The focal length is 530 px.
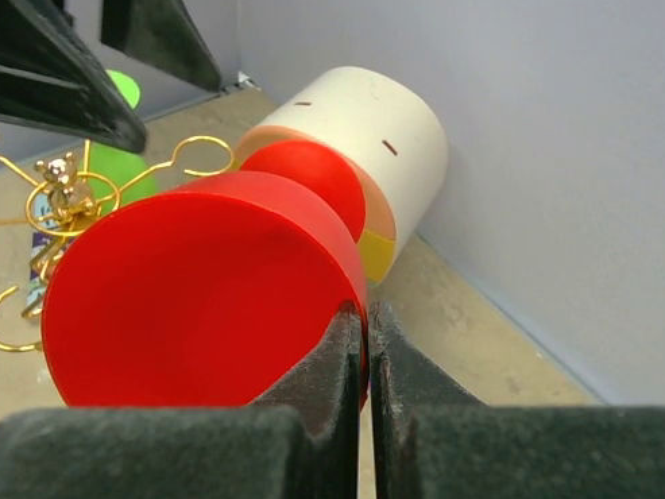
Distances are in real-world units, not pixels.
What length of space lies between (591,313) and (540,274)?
82 mm

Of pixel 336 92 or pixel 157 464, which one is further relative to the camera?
pixel 336 92

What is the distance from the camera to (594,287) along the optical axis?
0.646 m

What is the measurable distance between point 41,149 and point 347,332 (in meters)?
0.905

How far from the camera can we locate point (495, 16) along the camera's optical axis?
58.8 centimetres

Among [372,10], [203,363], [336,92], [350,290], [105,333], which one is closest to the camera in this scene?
[350,290]

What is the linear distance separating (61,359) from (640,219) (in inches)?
23.22

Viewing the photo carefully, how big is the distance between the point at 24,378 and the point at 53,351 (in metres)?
0.577

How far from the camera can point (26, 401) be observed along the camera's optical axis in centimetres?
61.2

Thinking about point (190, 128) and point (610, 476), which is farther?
point (190, 128)

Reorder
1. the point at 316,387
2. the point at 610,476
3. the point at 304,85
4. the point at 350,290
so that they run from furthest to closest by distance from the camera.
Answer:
1. the point at 304,85
2. the point at 350,290
3. the point at 316,387
4. the point at 610,476

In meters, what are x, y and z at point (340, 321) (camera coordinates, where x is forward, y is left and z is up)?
(0.126, -0.002, -0.017)

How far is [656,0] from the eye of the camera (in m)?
0.461

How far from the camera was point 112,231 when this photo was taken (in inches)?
5.39

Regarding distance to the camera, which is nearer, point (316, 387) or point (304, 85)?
point (316, 387)

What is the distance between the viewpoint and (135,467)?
3.3 centimetres

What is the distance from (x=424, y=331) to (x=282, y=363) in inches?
22.87

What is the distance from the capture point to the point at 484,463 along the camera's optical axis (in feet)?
0.104

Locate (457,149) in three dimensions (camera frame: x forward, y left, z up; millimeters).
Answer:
(715, -172, 137)

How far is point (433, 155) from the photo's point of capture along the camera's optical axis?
64.9 cm

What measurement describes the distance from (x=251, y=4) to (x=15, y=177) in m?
0.470

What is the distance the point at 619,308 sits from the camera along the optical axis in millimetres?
630

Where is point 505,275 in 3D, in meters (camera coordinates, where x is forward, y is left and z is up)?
(0.751, -0.250, -0.038)
